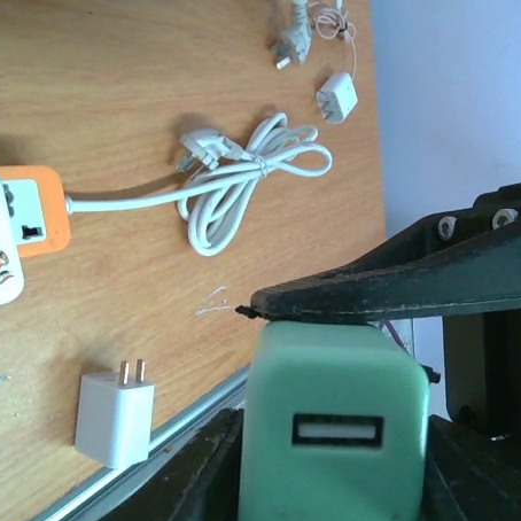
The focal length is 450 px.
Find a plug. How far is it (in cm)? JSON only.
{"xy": [116, 404], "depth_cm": 27.9}
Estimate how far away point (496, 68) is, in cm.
59.4
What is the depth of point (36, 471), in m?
0.282
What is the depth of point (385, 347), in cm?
7.0
